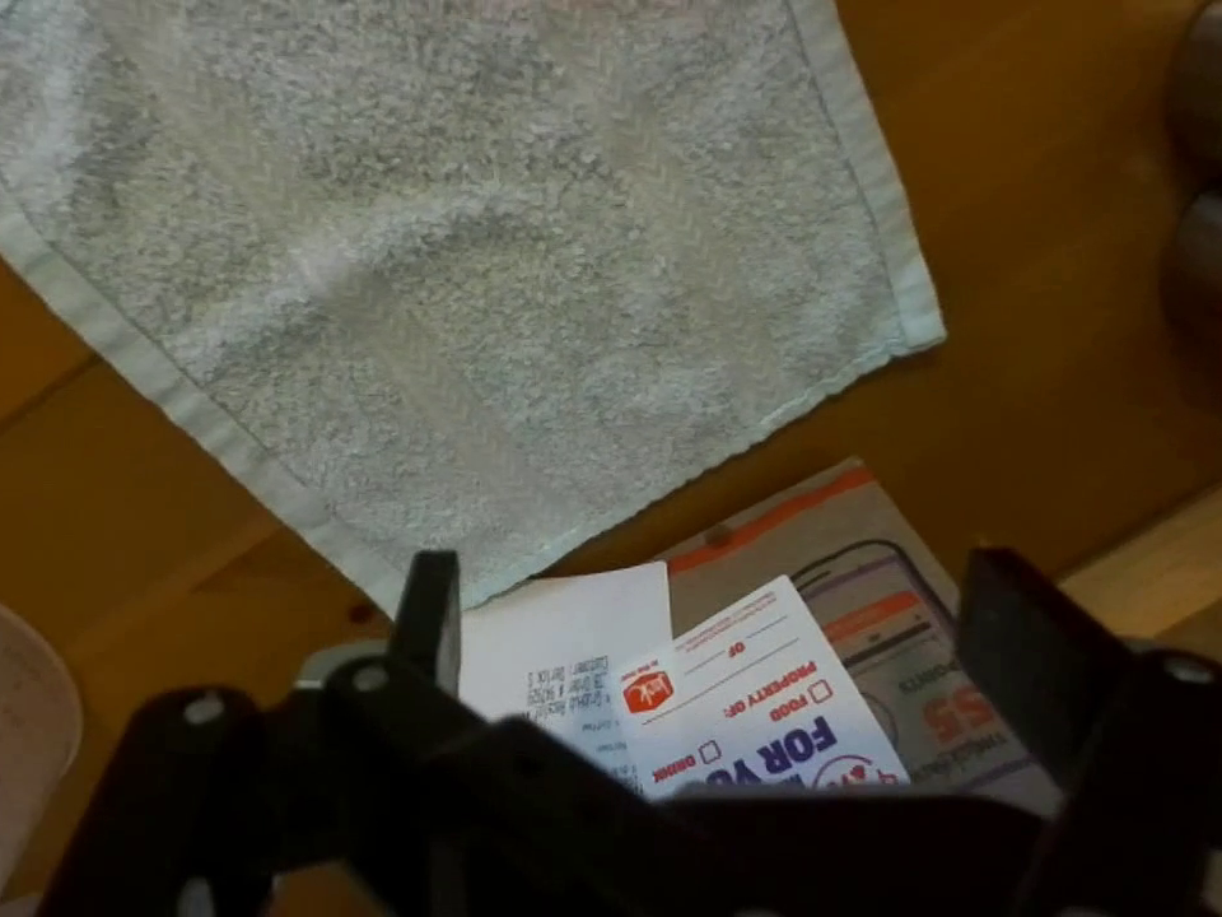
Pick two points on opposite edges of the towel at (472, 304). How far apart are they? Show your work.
Physical size ~ 28.2 cm
Endpoints: (45, 304), (936, 304)
Size in the image = 936 - 45 = 891 px
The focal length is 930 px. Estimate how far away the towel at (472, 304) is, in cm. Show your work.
Distance from the camera = focal length * physical size / size in the image = 930 * 28.2 / 891 = 29.4 cm
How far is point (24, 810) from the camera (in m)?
0.293
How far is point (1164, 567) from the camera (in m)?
0.386
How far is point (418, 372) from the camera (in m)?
0.300
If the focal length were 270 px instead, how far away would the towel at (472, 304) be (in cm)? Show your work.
Distance from the camera = focal length * physical size / size in the image = 270 * 28.2 / 891 = 8.5 cm
